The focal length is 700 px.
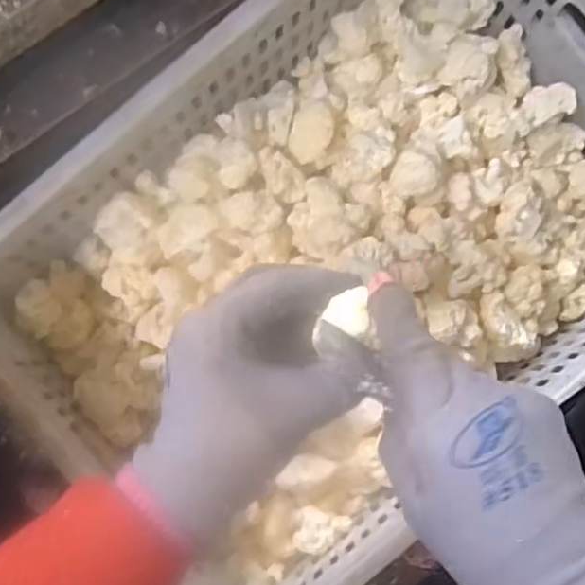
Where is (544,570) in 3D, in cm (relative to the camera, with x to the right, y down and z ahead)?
(10.1, 11.2, 26.5)

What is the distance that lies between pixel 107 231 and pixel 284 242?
13.8 centimetres

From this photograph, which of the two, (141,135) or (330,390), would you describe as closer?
(330,390)

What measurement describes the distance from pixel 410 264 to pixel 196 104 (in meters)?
0.201

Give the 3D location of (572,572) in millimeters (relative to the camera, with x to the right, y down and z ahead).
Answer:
(111, 112, 263)

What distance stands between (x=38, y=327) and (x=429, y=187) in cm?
33.1

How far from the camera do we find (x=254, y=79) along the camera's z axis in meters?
0.591

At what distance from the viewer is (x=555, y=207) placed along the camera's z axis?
619mm

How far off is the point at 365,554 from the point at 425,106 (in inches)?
14.68

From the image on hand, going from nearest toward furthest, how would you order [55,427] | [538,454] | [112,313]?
[538,454], [55,427], [112,313]

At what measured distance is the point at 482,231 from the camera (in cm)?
59.1

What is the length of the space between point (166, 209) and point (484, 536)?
1.269 feet

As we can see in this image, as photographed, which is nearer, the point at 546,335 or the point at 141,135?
the point at 141,135

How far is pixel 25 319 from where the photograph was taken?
566 mm

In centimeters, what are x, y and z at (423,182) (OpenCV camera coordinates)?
(10.1, -8.1, 54.4)

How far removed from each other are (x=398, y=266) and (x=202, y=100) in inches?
7.65

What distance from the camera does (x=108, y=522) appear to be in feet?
0.932

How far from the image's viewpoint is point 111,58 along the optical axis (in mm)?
532

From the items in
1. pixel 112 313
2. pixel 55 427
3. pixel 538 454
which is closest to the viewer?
pixel 538 454

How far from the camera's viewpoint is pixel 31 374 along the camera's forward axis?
0.521 metres

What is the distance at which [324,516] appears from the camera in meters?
0.540

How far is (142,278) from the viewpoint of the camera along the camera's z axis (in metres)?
0.556

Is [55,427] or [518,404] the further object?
[55,427]
